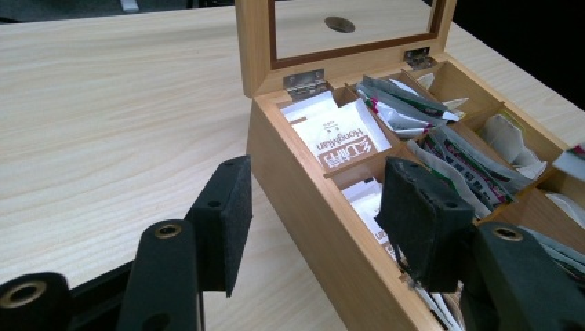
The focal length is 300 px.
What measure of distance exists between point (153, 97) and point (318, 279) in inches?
9.12

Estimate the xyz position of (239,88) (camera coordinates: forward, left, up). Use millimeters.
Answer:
(329, 58, 84)

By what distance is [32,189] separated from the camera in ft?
0.716

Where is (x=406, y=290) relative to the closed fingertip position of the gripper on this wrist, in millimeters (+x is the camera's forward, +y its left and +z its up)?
(34, -47, -54)

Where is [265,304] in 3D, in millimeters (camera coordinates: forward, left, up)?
(201, 18, -93)

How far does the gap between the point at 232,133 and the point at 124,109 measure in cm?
10.3

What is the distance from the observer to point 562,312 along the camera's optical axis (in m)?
0.047

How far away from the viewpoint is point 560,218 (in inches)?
8.14

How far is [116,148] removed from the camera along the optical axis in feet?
0.830

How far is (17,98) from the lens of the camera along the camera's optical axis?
265 millimetres

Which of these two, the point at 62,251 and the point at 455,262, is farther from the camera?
the point at 62,251

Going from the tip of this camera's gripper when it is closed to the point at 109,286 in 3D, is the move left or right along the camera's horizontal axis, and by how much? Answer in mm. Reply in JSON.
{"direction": "left", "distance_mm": 50}

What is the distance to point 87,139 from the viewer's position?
253 millimetres

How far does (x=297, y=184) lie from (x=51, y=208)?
17.7 cm

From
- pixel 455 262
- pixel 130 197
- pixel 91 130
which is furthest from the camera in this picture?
pixel 91 130

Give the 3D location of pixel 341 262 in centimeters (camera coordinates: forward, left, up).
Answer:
(17.9, -2.9, -5.8)

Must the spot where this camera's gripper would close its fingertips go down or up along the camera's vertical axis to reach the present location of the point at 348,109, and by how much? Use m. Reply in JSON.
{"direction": "up", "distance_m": 0.051}

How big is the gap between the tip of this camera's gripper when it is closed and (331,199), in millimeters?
62

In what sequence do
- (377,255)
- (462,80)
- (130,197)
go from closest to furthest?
(377,255) < (130,197) < (462,80)

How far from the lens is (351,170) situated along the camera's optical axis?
201mm

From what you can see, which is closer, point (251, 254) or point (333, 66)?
point (251, 254)

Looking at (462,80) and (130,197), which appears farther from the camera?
(462,80)

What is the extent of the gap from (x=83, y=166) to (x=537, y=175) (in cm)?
36.2

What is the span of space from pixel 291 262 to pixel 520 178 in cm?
17.3

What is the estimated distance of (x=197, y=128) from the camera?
0.282 meters

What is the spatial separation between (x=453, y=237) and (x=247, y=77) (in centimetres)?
17.3

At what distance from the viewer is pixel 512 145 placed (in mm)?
256
